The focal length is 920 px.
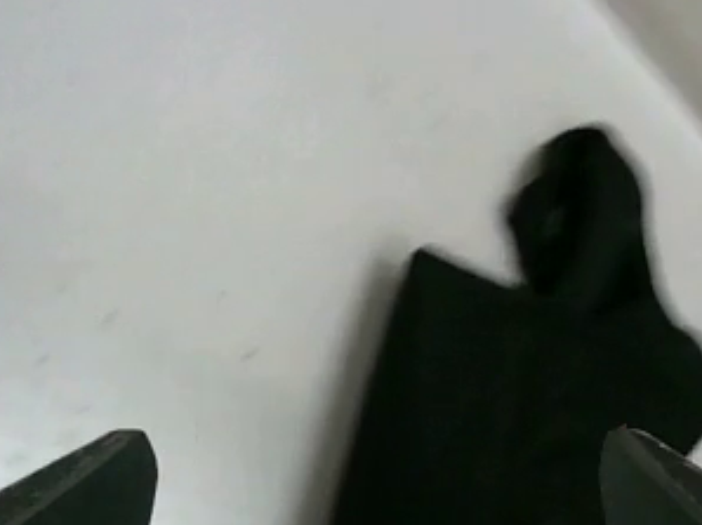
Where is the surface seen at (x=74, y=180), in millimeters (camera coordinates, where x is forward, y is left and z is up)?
(302, 88, 26)

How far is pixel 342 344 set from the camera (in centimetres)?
36.6

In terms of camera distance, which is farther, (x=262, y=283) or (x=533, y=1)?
(x=533, y=1)

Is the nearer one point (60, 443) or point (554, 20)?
point (60, 443)

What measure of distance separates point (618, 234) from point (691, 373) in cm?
9.3

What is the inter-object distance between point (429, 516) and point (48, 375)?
146 millimetres

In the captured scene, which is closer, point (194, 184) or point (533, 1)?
point (194, 184)

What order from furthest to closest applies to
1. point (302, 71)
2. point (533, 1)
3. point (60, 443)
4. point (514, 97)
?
point (533, 1) > point (514, 97) > point (302, 71) > point (60, 443)

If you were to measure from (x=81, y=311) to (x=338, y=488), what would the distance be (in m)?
0.118

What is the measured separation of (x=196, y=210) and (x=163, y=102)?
0.040 m

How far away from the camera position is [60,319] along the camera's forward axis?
0.934 feet

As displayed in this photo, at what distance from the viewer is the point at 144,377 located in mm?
299

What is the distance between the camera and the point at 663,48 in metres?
0.673

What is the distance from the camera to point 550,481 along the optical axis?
41.3 centimetres

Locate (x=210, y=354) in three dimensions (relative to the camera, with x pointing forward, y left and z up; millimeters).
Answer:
(320, 48, -32)

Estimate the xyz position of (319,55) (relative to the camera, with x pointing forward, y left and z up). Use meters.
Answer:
(0.404, 0.013, 0.088)

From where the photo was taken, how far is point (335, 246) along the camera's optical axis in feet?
1.243

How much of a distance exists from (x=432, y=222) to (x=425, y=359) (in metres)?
0.084

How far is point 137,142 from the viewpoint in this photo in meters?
0.323

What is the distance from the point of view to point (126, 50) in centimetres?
33.1

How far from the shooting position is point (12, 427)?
0.868 feet

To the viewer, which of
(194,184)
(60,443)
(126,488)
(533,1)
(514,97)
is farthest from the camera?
(533,1)

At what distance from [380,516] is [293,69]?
185mm
